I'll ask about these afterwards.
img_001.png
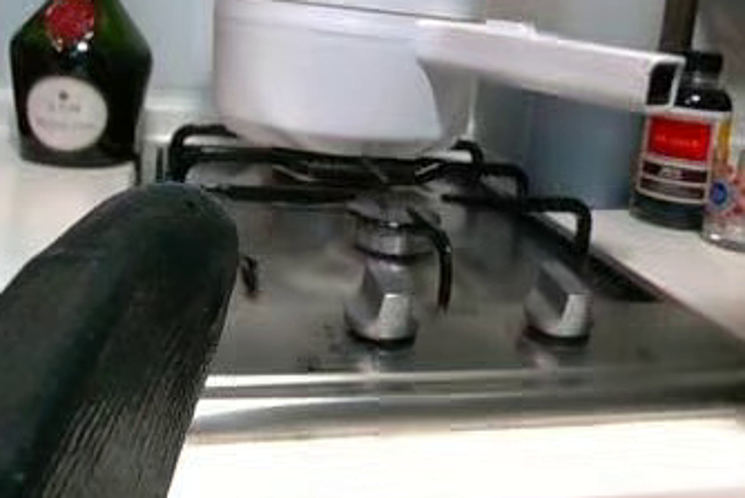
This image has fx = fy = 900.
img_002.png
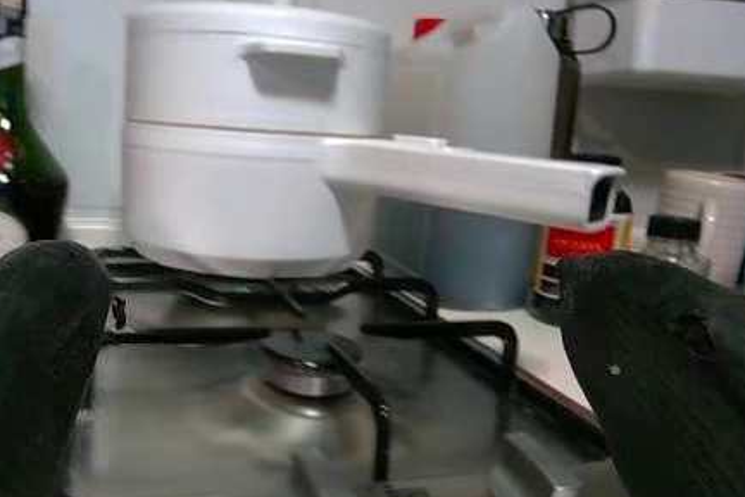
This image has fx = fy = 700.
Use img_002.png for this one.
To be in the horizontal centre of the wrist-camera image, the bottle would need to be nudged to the right.
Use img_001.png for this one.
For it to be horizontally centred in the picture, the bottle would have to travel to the left.
